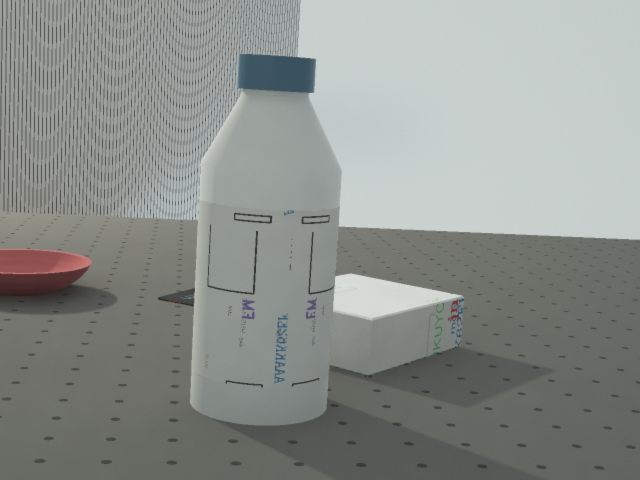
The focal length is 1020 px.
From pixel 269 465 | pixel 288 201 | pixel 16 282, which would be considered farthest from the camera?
pixel 16 282

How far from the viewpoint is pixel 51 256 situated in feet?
2.063

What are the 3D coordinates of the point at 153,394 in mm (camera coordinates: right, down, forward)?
(-68, 63, 416)

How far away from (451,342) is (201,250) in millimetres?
176

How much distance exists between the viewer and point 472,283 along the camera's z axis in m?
0.706

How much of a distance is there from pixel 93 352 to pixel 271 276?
135mm

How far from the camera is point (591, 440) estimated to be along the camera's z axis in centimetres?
39.4

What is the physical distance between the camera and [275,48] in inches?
228.60

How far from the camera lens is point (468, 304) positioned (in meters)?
0.634

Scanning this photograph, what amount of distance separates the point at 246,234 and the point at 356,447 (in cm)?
8.8

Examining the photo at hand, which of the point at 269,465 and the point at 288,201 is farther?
the point at 288,201

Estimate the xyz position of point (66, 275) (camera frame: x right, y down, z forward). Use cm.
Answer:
(-14.3, 2.0, 57.3)

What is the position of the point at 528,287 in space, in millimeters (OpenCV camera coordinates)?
(144, 33, 704)

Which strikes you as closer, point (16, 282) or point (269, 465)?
point (269, 465)

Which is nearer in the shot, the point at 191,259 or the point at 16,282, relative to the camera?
the point at 16,282

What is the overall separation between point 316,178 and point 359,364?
11.8cm

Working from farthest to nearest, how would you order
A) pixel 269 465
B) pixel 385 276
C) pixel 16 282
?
1. pixel 385 276
2. pixel 16 282
3. pixel 269 465

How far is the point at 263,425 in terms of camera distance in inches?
15.24

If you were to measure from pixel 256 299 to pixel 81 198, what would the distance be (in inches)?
180.68

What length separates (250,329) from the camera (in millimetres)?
381

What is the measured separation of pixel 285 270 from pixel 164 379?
0.094 m

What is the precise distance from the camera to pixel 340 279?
0.545 metres

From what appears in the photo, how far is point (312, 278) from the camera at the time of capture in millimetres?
385
